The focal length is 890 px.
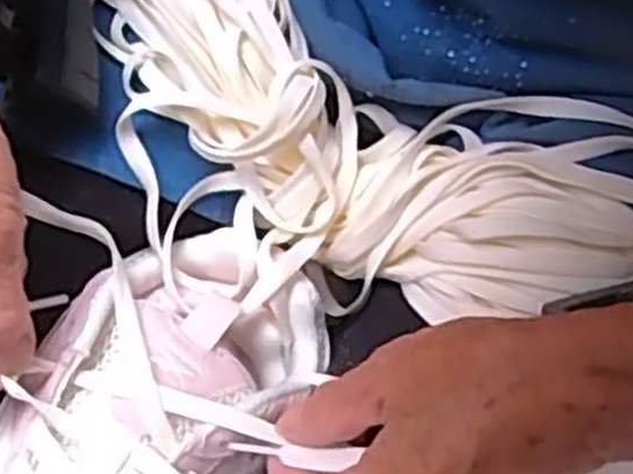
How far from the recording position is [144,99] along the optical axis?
358 mm

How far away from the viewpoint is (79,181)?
1.202 ft

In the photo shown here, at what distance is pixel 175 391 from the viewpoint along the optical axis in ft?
1.086

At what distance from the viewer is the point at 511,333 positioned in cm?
27.4

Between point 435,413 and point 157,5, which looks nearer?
point 435,413

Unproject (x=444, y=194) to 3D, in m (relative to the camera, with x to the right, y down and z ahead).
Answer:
(0.053, -0.018, 0.367)

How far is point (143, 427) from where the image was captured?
1.069 feet

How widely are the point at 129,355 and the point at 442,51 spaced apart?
0.596 feet

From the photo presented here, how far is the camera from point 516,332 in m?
0.274

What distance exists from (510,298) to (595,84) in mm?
98

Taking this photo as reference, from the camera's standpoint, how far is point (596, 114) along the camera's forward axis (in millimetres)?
366

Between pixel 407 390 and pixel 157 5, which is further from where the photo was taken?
pixel 157 5

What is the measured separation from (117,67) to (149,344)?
0.118 meters

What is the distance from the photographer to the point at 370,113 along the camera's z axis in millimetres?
394

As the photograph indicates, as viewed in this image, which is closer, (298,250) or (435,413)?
(435,413)

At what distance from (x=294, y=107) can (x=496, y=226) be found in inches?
3.72

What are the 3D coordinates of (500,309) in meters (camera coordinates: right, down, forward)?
(0.073, 0.029, 0.354)

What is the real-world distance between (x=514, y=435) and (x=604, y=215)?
0.416 ft

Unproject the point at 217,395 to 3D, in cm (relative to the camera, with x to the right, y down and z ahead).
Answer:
(-3.8, 6.0, 34.4)

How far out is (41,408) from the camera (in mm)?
322
